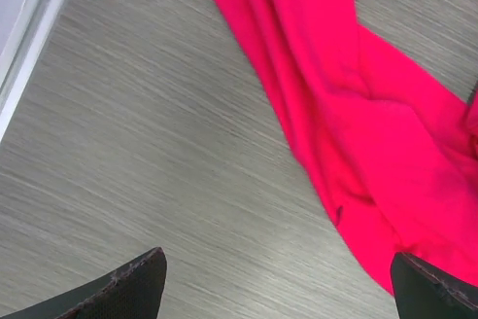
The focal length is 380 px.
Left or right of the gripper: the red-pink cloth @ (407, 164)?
Right!

